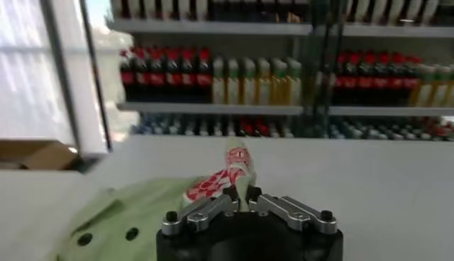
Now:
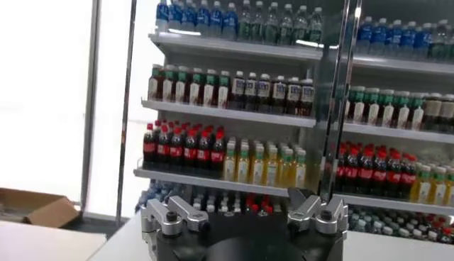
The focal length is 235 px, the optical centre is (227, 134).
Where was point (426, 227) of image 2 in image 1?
[420, 130]
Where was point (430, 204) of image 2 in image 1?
[429, 107]
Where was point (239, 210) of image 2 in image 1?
[233, 133]
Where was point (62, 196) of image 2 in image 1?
[53, 140]
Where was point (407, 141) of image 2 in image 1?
[412, 41]
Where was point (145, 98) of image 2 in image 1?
[110, 18]
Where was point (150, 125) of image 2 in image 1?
[124, 51]
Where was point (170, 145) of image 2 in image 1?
[150, 73]
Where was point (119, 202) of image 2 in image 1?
[108, 139]
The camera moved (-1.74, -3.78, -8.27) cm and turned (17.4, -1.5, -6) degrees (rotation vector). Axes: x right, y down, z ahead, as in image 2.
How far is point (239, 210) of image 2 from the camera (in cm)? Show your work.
Match in image 1: (233, 133)
Lens distortion: small
Without the rotation = (233, 133) rotated by (-17.4, 1.5, 6) degrees = (236, 207)
Disparity in x = 236 - 239 = -3 px, too small to triangulate
Depth by eye ≈ 119.4 cm
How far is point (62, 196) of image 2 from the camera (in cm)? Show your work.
Match in image 1: (53, 140)
Lens distortion: small
Without the rotation = (53, 140) rotated by (-17.4, 1.5, 6) degrees = (52, 194)
Disparity in x = 52 - 62 = -10 px
Pixels from centre = 52 - 227 = -175 px
Depth = (focal length × move right - pixels from centre × move ahead) / disparity = (235 × (-1.74) - (-175) × (-8.27)) / (-10) = (-408.9 - 1447.25) / (-10) = -1856.15 / (-10) = 185.6 cm
